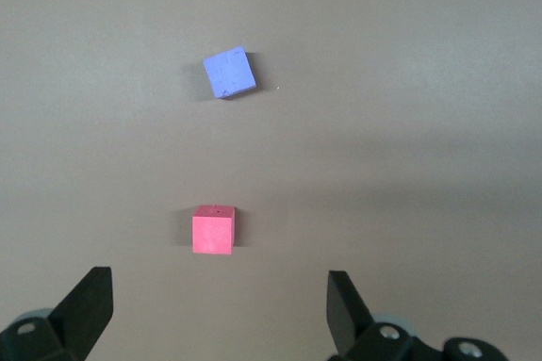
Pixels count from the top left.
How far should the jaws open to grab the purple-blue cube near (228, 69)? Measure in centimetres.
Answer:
6.0
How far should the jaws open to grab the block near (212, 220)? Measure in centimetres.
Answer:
6.3
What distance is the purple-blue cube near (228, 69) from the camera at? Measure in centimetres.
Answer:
51.8
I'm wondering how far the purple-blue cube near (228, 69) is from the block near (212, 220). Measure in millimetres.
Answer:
224
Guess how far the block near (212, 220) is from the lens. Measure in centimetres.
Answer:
55.2
